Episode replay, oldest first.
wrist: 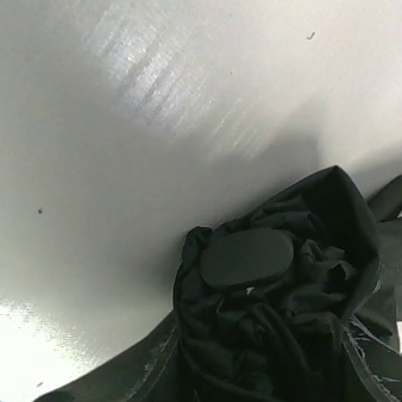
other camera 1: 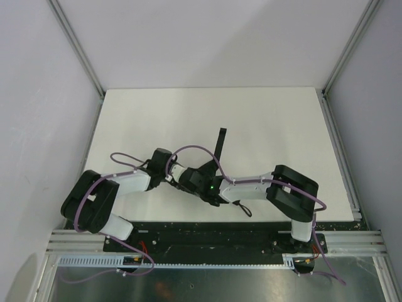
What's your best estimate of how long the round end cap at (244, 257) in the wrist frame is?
1.0 inches
